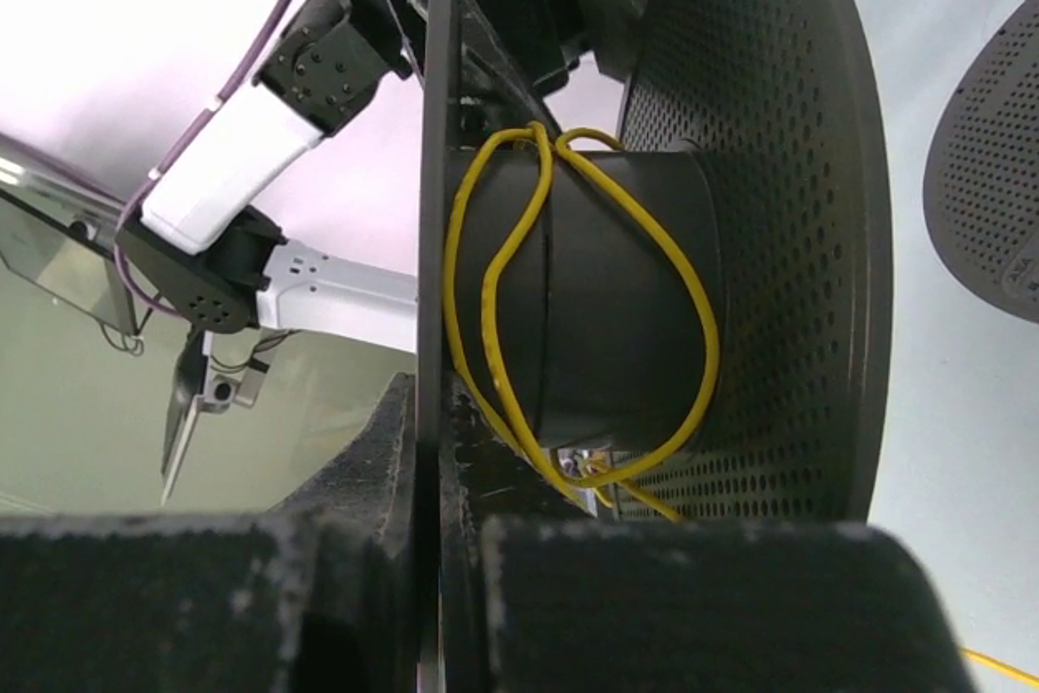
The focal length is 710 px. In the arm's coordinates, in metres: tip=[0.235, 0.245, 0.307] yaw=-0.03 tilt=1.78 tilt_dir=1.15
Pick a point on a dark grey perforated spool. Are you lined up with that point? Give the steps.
Dark grey perforated spool: pixel (750, 90)
Where the gripper would land if it went straight down: right of the image
Error right in the image ~ 0.082 m (measured in the arm's xy plane; from this camera angle, the point appears left of the landing spot)
Error up in the image ~ 0.037 m
Image right, in the arm's axes = (cos(yaw), sin(yaw)) = (cos(-0.03), sin(-0.03)) = (1.000, -0.030)
Image up, in the arm's axes = (-sin(yaw), cos(yaw)) = (0.030, 1.000)
Move = error right * image right + error up * image up = 0.082 * (1.000, -0.030) + 0.037 * (0.030, 1.000) = (0.083, 0.035) m
Goal = tip + move = (0.235, 0.245) + (0.083, 0.035) = (0.318, 0.280) m
Distance to move = sqrt(0.083**2 + 0.035**2) = 0.090 m
Lined up (within 0.02 m)? 0.090 >= 0.02, so no
